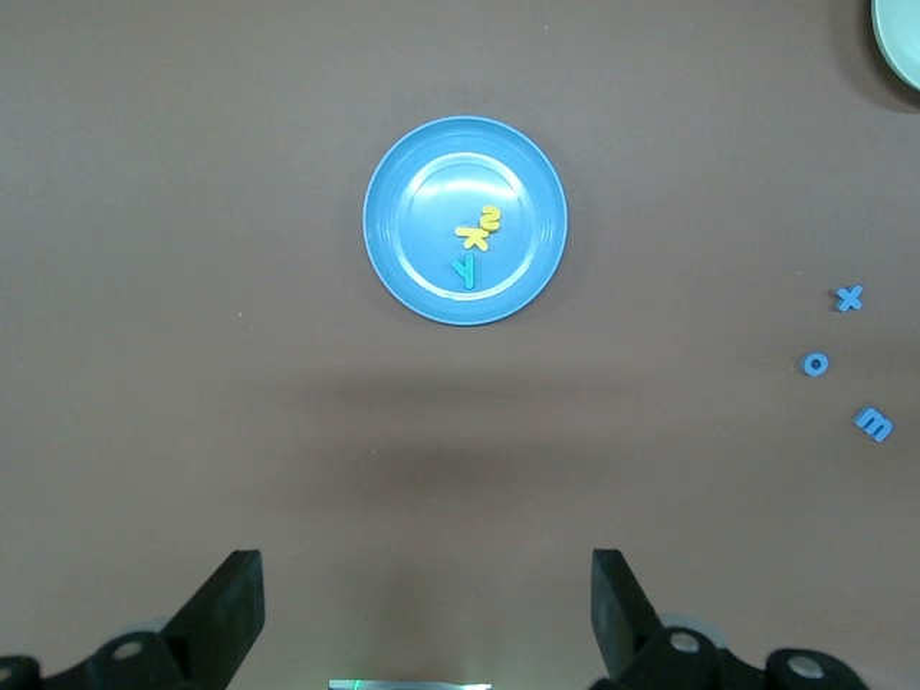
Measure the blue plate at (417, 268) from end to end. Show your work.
Actual span ≈ 19.9 cm
Edge pixels: (465, 117), (465, 325)
Span in pixels = 325 − 117 = 208 px
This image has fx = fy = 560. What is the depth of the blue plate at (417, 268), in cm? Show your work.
Depth = focal length × actual span / span in pixels = 560 × 19.9 / 208 = 53.6 cm
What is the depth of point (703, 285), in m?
0.573
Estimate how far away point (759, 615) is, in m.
0.638
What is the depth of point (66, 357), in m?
0.588
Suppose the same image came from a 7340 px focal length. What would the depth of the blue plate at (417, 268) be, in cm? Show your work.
Depth = focal length × actual span / span in pixels = 7340 × 19.9 / 208 = 702.2 cm
